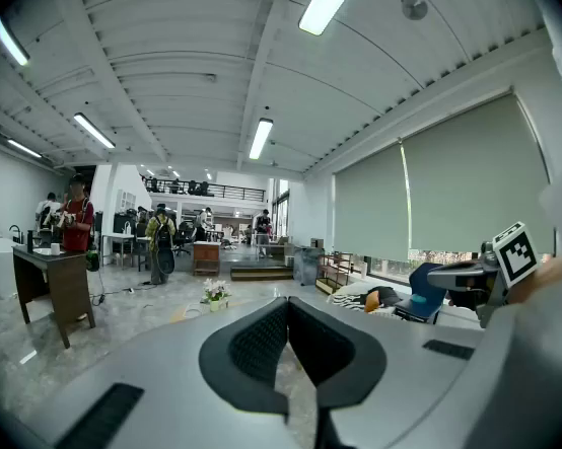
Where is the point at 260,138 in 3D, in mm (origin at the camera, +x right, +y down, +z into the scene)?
(-331, -1342, 2186)

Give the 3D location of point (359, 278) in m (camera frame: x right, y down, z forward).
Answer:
(1.316, 0.916, 2.338)

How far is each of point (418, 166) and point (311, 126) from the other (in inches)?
69.35

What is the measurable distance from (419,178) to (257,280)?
348.6 cm

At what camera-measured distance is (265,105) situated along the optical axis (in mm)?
1874

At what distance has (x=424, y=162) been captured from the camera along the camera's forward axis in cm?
147.5

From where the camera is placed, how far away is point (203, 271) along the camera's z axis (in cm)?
332.3

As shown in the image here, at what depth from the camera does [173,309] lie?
165.0cm

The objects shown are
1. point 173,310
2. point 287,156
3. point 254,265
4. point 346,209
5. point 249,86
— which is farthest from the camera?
point 254,265

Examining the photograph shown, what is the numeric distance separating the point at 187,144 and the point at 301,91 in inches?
104.86

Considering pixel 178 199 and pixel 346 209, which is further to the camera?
pixel 178 199

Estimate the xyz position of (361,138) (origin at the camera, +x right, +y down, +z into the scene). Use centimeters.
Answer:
(137.2, -147.7, 221.6)

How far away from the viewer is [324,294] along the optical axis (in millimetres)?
2644

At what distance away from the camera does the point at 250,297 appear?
239.4 centimetres

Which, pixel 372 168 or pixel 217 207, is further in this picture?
pixel 217 207

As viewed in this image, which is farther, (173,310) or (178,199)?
(178,199)

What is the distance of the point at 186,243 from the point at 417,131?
5.78 meters

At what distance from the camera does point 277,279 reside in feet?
11.41

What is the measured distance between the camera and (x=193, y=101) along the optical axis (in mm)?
1700

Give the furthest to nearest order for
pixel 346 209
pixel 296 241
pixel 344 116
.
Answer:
pixel 296 241 > pixel 346 209 > pixel 344 116

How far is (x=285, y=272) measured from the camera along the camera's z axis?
372.0 cm

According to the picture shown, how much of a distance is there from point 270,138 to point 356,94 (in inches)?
67.21

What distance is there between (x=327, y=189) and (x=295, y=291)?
2.33m
